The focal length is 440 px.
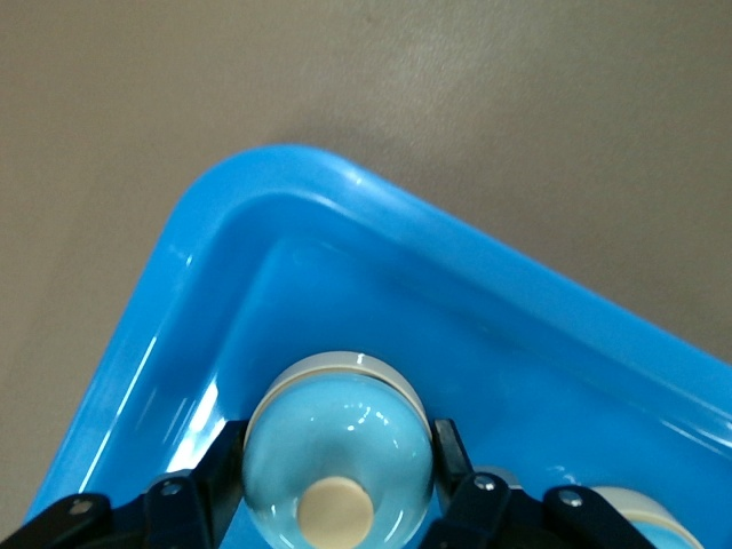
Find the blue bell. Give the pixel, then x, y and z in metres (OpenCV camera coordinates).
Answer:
[339, 442], at (-0.008, 0.045, 0.120)

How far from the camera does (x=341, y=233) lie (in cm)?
14.2

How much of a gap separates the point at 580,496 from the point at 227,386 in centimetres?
11.4

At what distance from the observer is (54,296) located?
0.519 ft

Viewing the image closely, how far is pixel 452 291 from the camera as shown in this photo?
140mm

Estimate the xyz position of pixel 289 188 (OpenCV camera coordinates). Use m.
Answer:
(-0.021, -0.024, 0.121)

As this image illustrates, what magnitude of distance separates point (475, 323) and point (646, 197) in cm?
7.3

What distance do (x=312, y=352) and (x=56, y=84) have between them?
0.420 ft

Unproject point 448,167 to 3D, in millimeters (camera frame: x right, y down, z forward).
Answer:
(27, -37, 151)

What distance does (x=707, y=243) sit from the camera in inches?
5.96

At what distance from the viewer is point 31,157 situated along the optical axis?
0.153 meters

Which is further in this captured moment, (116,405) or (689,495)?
(689,495)

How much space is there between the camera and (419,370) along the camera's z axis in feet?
0.511

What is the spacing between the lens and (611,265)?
15.3 centimetres

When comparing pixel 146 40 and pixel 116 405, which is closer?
pixel 116 405

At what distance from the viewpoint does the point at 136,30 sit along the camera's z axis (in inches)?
5.85

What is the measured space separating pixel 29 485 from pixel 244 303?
0.111 m

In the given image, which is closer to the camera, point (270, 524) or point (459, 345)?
point (270, 524)
